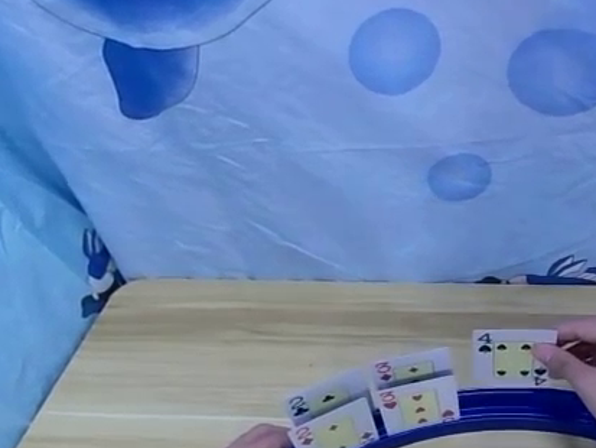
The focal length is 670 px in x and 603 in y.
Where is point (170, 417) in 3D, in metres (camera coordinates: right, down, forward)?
(-0.109, 0.192, 0.632)

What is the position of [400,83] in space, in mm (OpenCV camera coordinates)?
(84, -127, 556)

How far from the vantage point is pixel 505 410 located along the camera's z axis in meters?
0.531

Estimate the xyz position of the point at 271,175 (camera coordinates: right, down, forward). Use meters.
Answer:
(-0.021, -0.049, 0.656)

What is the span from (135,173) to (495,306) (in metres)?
0.379

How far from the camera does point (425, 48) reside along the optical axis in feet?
1.744

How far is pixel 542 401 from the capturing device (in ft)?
1.698

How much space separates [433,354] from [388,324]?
0.566 ft

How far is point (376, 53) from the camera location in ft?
1.778

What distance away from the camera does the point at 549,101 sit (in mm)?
531

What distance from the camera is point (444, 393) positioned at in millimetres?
521

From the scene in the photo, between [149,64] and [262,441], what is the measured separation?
0.345 meters

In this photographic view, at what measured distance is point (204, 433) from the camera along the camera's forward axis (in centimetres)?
61.0

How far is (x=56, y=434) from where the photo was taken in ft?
2.127

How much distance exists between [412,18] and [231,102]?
0.575ft

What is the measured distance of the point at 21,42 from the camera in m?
0.621
